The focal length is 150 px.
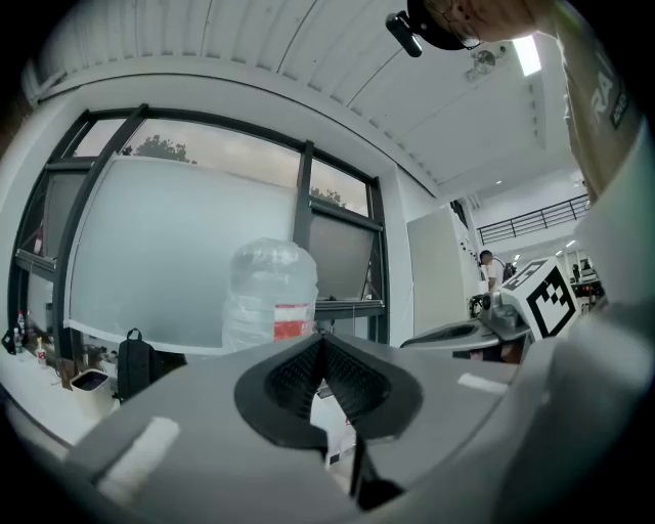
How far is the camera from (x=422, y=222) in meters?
1.200

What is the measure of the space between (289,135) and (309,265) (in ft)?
4.762

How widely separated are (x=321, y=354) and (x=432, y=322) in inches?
51.21

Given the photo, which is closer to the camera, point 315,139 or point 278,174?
point 278,174

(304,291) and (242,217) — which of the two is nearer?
(304,291)

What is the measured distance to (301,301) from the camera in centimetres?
39.7

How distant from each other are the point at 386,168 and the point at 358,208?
615 millimetres

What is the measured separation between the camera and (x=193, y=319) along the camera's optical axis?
713 mm

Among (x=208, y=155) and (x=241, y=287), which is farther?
(x=208, y=155)

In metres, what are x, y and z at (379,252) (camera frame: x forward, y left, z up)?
(1.517, -0.561, 0.070)

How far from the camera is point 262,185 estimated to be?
1.052m

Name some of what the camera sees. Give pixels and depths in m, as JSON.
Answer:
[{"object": "bottle", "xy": [269, 291], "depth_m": 0.348}]

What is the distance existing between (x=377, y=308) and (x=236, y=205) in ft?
4.650

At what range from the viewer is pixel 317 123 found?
1101 millimetres

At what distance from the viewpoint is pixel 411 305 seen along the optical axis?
1.175 metres

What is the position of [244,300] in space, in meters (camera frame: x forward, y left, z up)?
(0.337, 0.190, -0.098)

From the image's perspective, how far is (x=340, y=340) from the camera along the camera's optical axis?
0.094 meters

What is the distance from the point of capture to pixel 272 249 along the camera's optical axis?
0.380 meters
